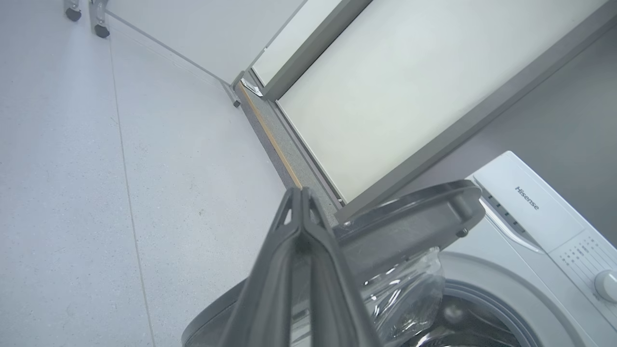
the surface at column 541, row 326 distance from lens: 40.1 centimetres
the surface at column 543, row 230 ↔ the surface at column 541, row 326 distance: 17.6 centimetres
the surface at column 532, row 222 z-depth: 43.3 centimetres
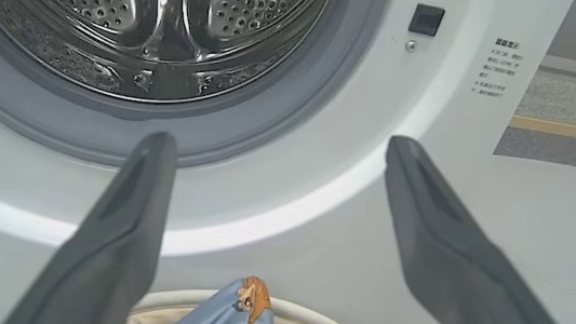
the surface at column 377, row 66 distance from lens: 40.2 centimetres
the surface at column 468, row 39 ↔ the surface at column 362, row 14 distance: 8.3 centimetres
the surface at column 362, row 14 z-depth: 36.8 centimetres
